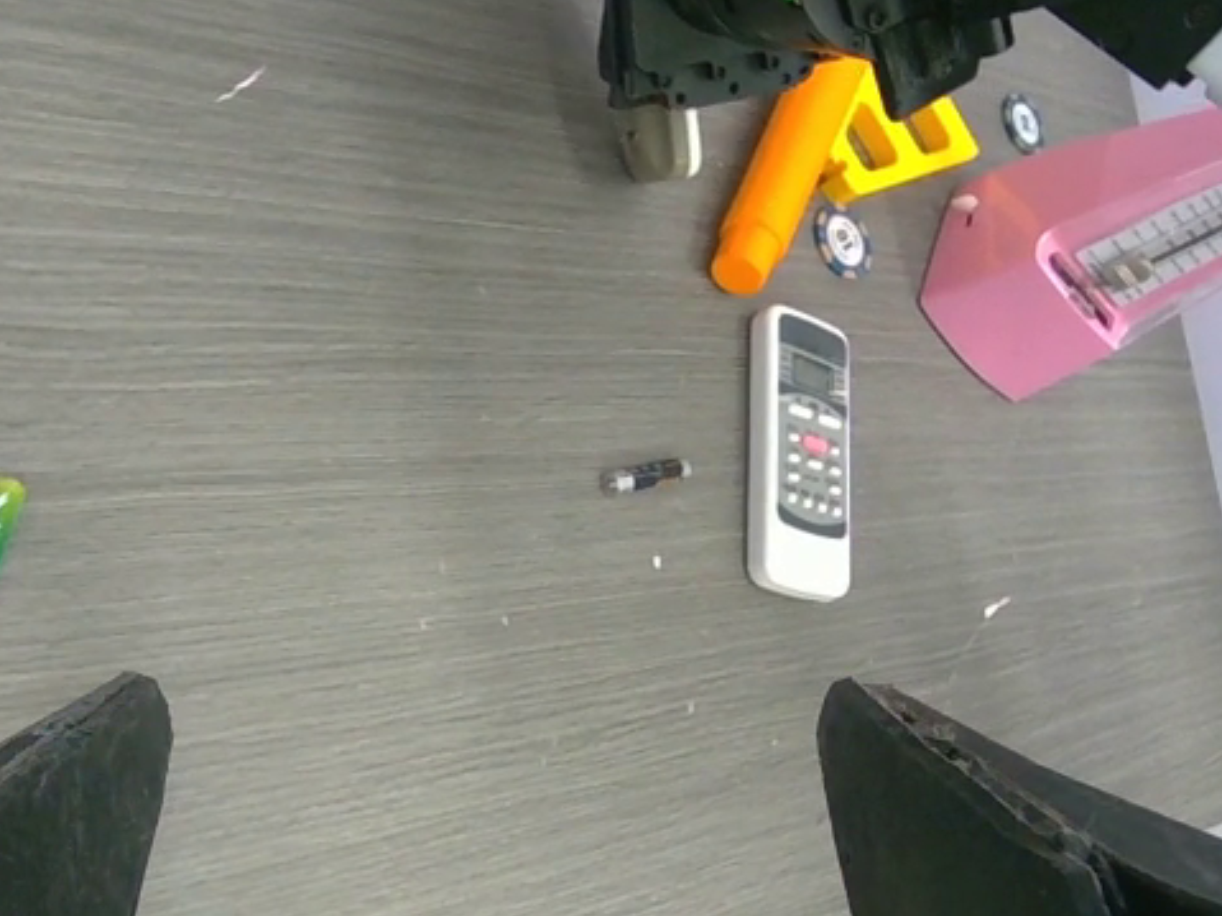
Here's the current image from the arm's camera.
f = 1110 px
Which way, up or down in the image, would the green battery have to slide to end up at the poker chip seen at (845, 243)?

up

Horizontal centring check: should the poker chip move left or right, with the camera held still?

left

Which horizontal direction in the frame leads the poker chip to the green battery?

left

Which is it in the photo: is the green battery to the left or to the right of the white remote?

left

